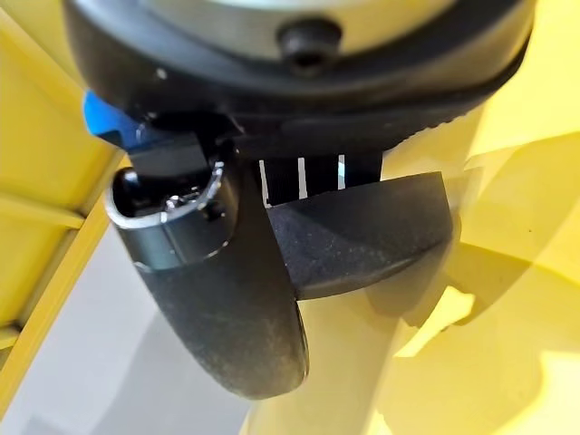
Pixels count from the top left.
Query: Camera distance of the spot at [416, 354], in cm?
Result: Maybe 12.7cm.
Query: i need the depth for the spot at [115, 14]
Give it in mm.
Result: 38mm.
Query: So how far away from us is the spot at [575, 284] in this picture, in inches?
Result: Around 3.0in.
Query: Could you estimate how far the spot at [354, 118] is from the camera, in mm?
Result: About 52mm from the camera.
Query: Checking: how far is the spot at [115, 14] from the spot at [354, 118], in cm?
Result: I'd say 4.1cm.
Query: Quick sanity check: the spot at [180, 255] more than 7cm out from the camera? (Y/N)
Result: N
